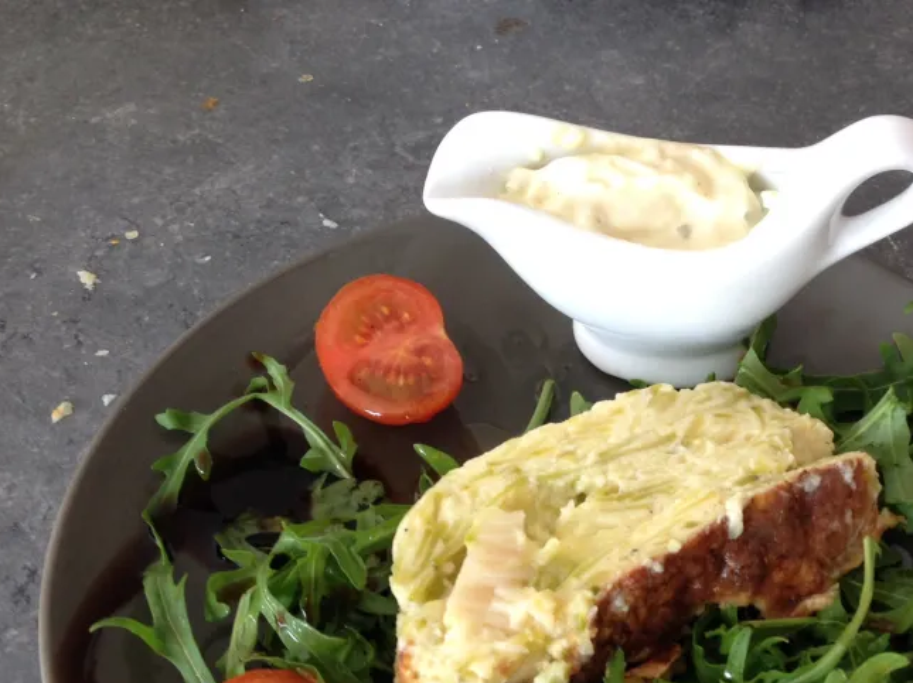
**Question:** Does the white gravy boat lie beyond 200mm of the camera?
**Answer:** Yes

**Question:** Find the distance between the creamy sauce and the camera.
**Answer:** About 393mm

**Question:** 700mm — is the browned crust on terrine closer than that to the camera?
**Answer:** Yes

